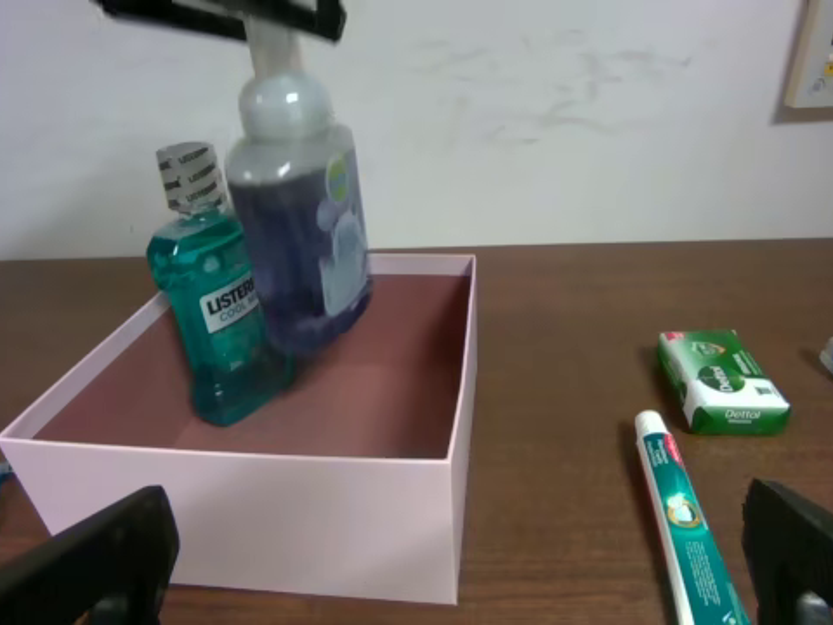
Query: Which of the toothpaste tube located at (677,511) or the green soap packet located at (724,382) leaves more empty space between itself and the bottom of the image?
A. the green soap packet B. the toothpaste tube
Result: A
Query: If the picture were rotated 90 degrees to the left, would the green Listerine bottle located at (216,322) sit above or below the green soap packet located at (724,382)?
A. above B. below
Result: B
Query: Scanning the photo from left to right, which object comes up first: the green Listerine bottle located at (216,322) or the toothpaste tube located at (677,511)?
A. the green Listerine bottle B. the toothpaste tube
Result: A
